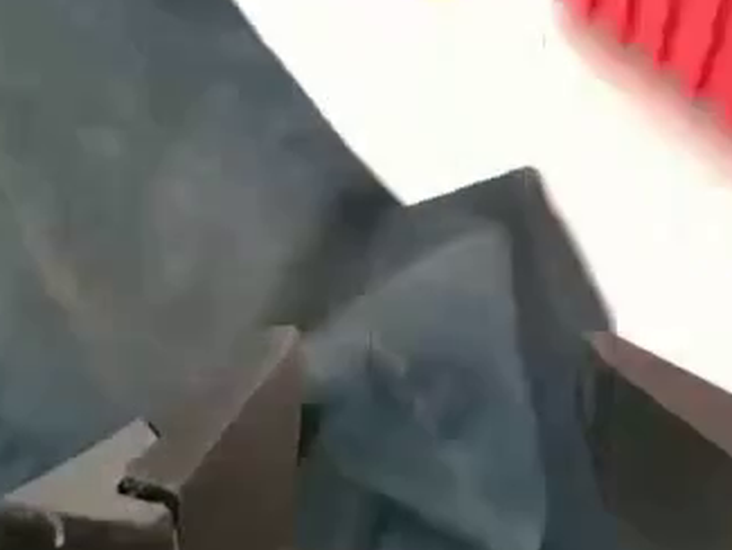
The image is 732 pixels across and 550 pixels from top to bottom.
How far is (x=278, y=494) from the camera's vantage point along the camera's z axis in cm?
9.6

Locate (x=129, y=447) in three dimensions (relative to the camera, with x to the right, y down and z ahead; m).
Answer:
(-0.022, 0.016, 0.069)

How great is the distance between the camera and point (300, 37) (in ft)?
1.714

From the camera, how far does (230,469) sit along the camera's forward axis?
7.4 centimetres

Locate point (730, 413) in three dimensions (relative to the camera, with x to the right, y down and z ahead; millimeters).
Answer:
(38, 14, 77)

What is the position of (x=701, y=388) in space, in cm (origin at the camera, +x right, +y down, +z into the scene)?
(3.8, 1.3, 8.3)

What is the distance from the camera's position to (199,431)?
7.2 centimetres

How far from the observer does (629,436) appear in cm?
9.0

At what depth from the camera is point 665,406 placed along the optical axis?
80 millimetres

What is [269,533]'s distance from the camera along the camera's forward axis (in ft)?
0.300

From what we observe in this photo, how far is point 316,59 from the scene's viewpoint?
1.665 ft

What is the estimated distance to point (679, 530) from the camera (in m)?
0.080

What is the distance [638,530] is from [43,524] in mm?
72
